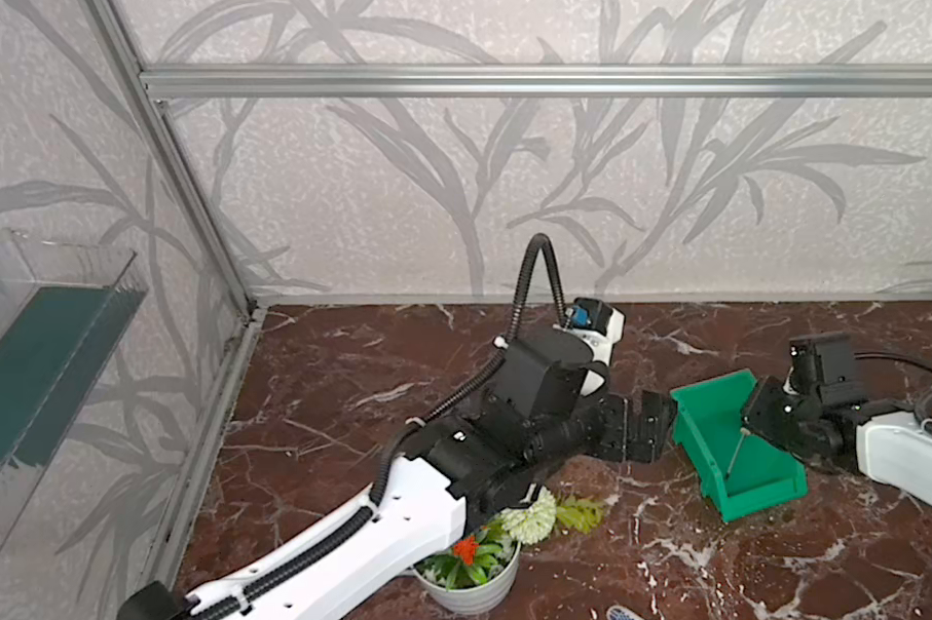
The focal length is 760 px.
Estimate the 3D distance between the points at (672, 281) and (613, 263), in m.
0.11
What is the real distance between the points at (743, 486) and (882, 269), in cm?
50.5
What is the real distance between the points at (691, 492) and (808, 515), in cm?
15.4
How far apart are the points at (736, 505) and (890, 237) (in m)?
0.54
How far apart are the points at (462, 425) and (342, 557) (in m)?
0.14
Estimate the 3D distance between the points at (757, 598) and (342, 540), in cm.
59.3
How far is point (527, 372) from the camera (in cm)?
57.7
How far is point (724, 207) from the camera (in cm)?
115.1
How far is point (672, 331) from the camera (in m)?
1.20
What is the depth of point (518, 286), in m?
0.59
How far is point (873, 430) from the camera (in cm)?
69.1
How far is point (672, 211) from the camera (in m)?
1.16
